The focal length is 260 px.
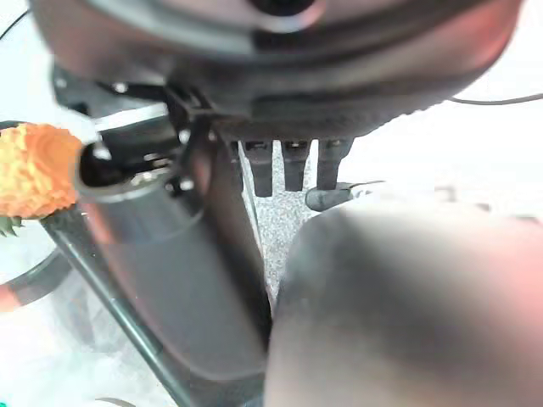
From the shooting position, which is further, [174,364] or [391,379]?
[174,364]

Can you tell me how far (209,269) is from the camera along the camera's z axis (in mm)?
62

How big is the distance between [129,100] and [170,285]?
0.042 metres

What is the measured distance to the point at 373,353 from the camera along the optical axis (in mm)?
68

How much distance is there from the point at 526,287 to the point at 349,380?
62 millimetres

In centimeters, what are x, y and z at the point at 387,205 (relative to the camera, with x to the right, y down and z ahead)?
(5.3, -0.3, 11.7)

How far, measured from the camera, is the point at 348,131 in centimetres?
7.4

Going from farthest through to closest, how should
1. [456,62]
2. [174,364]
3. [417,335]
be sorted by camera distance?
[174,364] > [417,335] > [456,62]

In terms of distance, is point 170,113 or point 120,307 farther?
point 120,307

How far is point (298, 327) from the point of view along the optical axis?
7.8 cm

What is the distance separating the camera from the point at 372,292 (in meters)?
0.080

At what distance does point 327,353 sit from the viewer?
70 mm

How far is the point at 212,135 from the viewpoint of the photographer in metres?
0.061

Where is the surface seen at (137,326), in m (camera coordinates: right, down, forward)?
(-0.122, 0.105, 0.234)

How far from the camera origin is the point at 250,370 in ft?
0.301

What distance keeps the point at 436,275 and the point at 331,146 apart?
0.230 feet

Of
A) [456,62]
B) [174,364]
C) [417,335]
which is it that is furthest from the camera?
[174,364]

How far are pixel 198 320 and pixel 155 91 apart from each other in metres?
0.058

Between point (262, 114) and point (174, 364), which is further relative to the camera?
point (174, 364)

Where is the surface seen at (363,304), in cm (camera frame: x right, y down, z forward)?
(2.8, 2.8, 7.7)

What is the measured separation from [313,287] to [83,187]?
0.070 metres

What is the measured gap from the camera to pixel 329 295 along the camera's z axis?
0.082 m

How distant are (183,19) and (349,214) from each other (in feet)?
0.317
